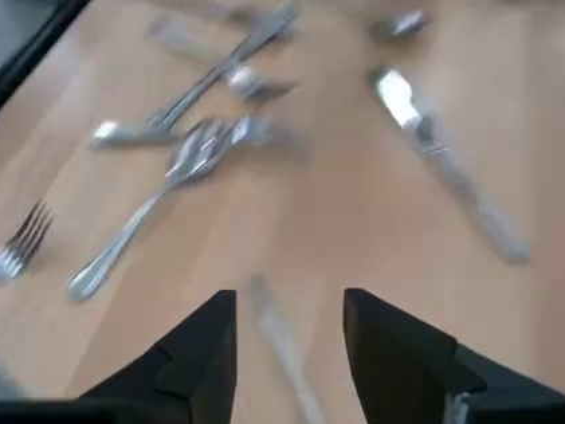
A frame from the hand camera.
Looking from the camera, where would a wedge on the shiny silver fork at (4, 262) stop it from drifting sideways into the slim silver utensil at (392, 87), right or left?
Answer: right
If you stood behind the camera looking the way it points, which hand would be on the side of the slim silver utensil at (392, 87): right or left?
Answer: right
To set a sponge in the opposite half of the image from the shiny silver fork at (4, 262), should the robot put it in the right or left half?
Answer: right
